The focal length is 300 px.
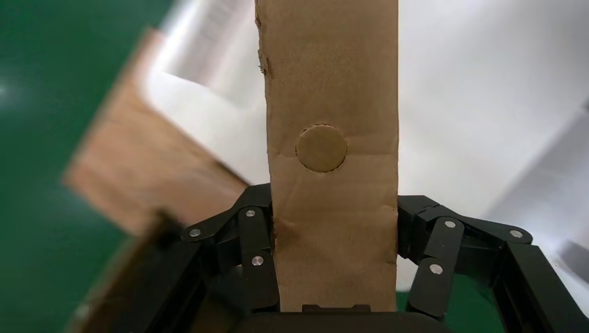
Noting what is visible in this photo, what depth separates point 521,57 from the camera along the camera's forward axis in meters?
0.415

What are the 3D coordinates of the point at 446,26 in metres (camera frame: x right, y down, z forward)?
(0.212, -0.202, 0.420)

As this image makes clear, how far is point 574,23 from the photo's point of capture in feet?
1.348

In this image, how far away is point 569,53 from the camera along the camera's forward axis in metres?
0.412

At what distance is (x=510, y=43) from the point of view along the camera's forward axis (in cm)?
41.4

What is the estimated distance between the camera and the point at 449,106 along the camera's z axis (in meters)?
0.429

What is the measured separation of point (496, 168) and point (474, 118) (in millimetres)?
81

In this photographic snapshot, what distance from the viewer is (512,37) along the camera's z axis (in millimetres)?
414

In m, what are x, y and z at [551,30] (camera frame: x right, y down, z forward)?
(0.352, -0.193, 0.412)

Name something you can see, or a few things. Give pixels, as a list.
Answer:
- small cardboard box (332,139)

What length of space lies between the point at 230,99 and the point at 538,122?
46.7 centimetres

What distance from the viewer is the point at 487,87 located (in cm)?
42.1

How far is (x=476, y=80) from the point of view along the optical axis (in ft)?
1.381
